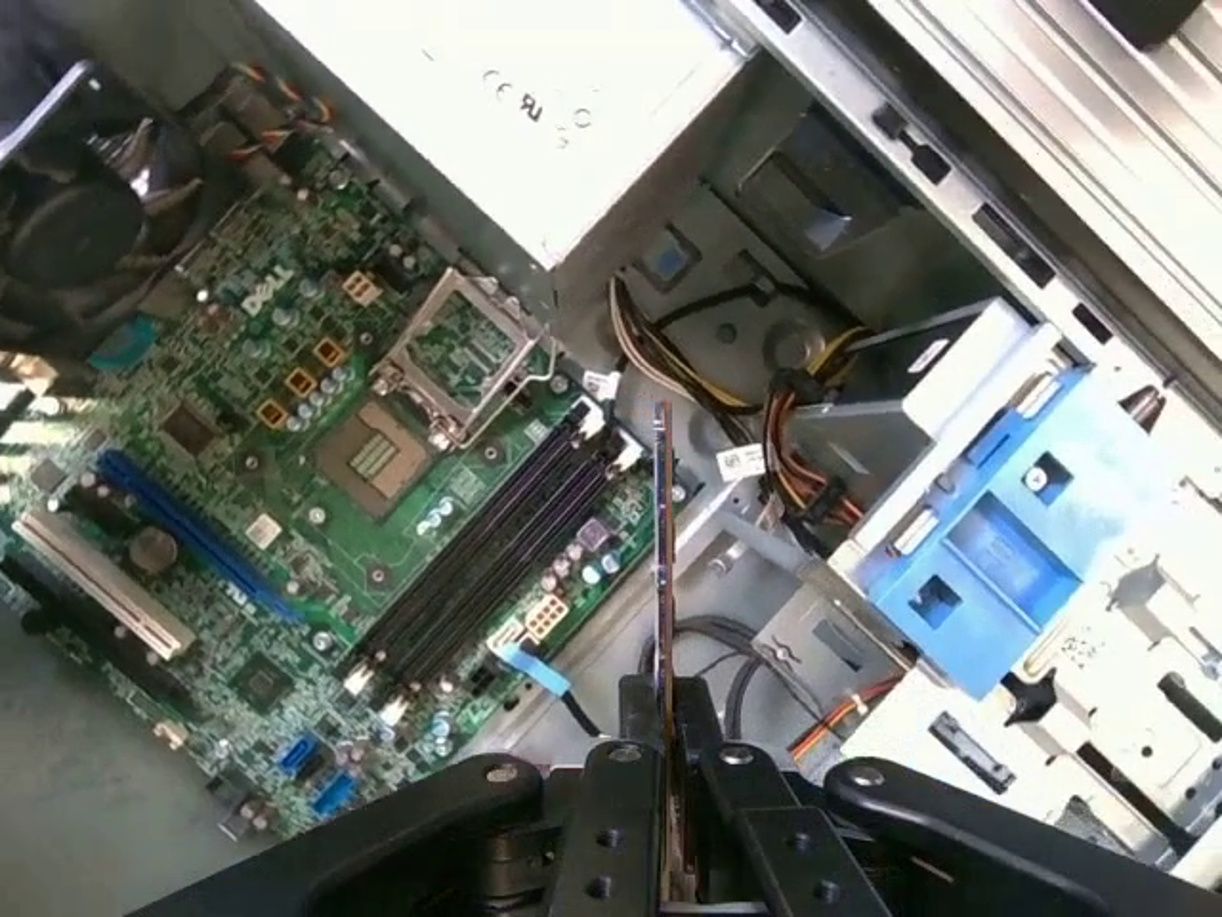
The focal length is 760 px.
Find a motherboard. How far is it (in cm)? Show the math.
Pixel: (346, 486)
Edge pixels: (132, 707), (516, 308)
Span in pixels = sqrt((516 - 132)**2 + (707 - 308)**2) = 554 px
Real span ~ 25.0 cm
Distance = focal length * real span / span in pixels = 760 * 25.0 / 554 = 34.3 cm
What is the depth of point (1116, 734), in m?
0.208
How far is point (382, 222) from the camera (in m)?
0.332
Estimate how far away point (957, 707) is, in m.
0.205
